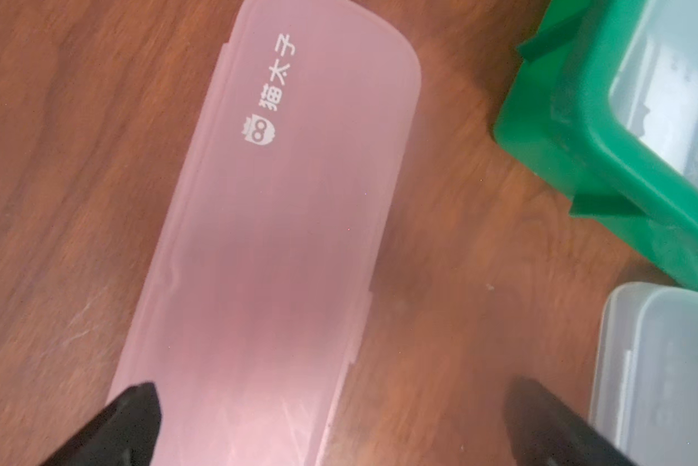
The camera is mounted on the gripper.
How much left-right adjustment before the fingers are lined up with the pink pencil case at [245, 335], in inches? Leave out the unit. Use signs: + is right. -1.2
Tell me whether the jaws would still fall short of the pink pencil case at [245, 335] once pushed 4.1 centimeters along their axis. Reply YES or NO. NO.
